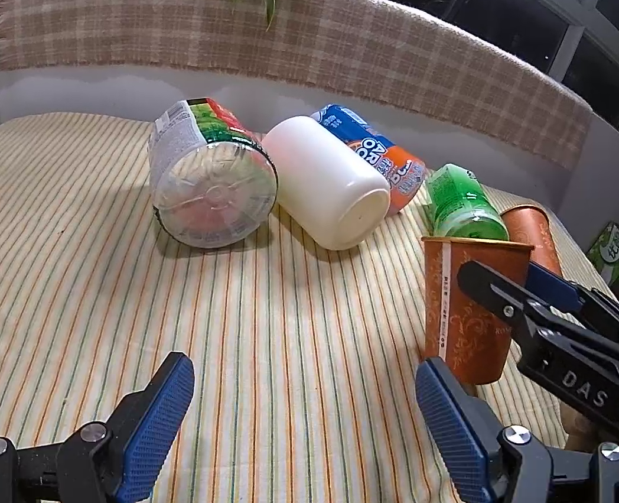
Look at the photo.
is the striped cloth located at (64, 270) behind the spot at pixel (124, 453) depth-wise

yes

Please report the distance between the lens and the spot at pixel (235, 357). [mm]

192 millimetres

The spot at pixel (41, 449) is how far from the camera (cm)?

6.3 centimetres

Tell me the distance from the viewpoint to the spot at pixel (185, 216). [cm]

21.8 centimetres

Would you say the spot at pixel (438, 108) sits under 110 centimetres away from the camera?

yes

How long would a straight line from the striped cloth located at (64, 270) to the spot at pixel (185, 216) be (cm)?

9.1 centimetres

